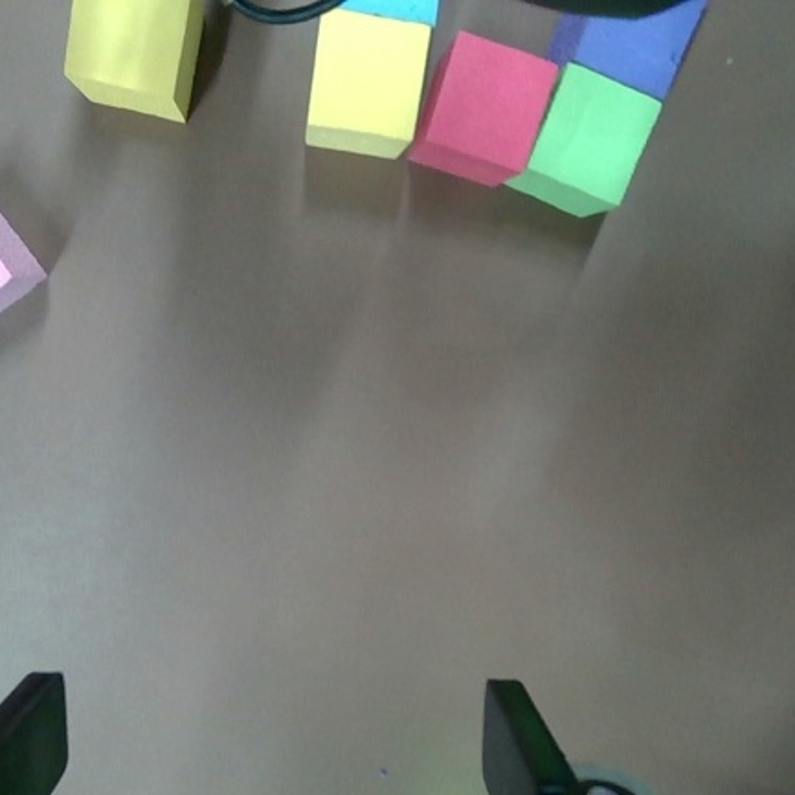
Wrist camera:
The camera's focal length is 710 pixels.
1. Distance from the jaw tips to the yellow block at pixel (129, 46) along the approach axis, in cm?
23.4
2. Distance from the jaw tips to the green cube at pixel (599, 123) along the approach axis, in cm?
25.4
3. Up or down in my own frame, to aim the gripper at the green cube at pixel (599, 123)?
up
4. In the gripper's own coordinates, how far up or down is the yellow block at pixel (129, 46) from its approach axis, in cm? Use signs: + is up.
25.6
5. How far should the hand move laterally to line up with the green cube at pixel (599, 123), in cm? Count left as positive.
-16.6
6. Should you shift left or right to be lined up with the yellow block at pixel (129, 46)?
left
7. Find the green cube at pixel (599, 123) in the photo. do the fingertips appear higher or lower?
lower
